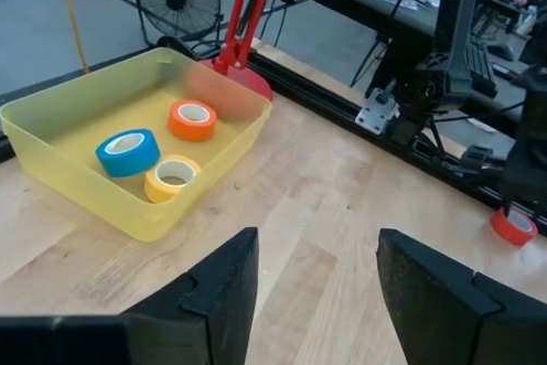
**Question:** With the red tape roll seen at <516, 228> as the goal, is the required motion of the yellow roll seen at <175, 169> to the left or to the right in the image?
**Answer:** right

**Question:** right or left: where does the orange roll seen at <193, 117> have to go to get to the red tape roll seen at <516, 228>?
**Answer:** right

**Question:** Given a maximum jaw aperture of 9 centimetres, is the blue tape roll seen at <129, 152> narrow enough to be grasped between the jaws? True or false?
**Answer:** true

